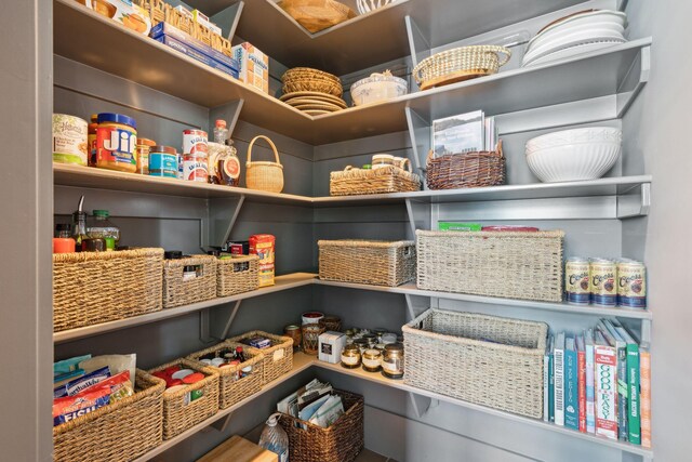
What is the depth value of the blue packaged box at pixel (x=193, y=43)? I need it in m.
Around 1.016 metres.
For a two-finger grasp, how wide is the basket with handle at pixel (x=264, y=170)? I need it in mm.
Looks like 129 millimetres.
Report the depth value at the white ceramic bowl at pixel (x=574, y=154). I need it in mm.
Somewhere near 984 millimetres.
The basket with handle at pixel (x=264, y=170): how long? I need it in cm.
That's around 19.5 centimetres.
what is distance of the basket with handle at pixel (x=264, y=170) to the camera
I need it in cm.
Around 126.9 centimetres.
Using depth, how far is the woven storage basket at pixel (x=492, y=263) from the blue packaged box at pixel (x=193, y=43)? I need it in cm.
Straight line: 105.8 centimetres.
